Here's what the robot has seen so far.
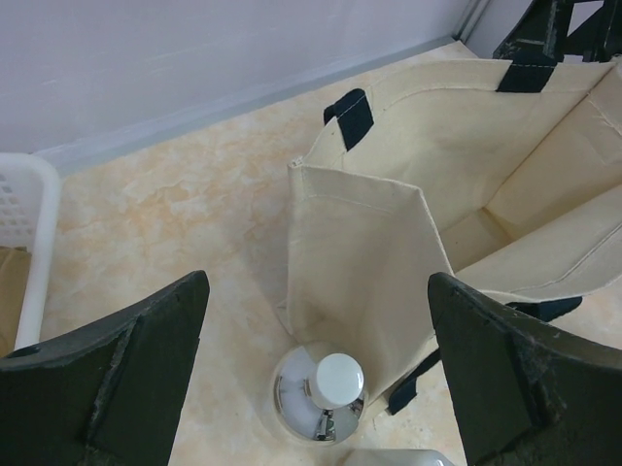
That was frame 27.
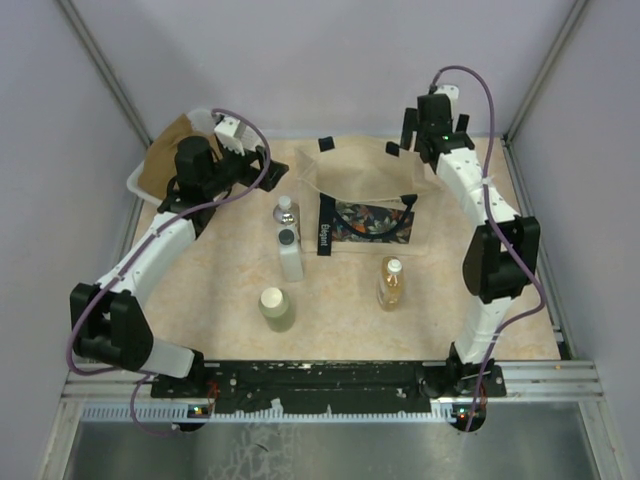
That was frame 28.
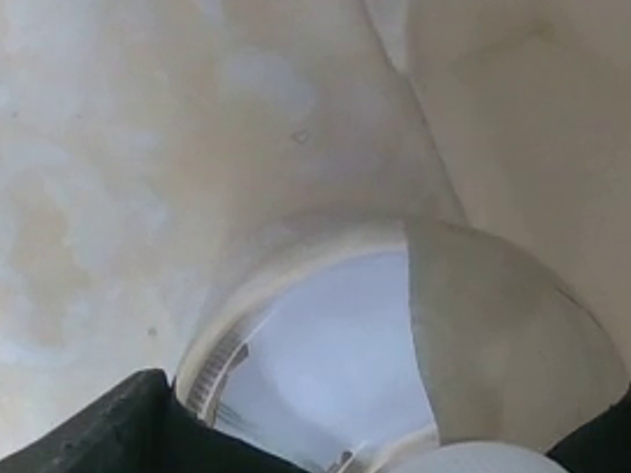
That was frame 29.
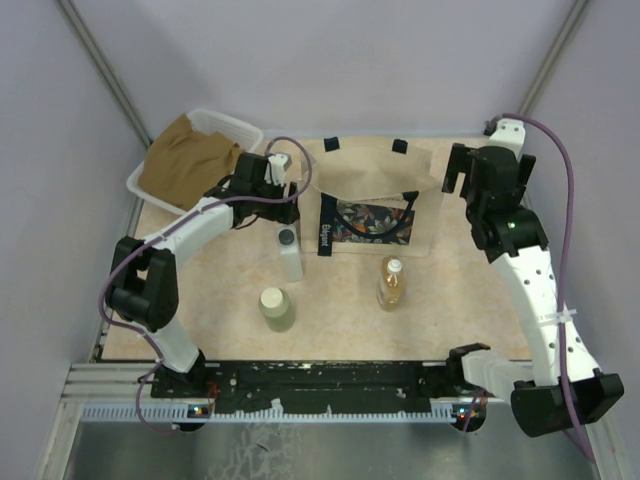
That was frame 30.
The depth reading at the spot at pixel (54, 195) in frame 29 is 24 cm.
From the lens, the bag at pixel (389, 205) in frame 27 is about 22 cm away.
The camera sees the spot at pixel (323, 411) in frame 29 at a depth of 12 cm.
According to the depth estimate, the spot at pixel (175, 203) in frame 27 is 45 cm from the camera.
